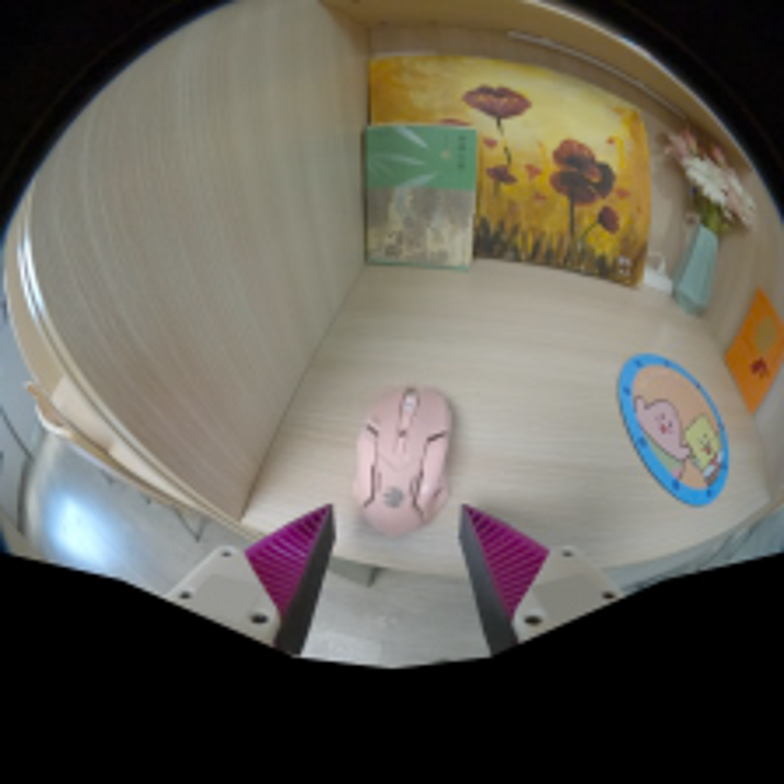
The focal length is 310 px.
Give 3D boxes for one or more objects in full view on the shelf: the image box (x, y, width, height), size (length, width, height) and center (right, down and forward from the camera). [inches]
1. pink computer mouse: [354, 388, 98, 148]; [4.4, 2.5, 1.5]; [0.3, 1.9, 8.6] in

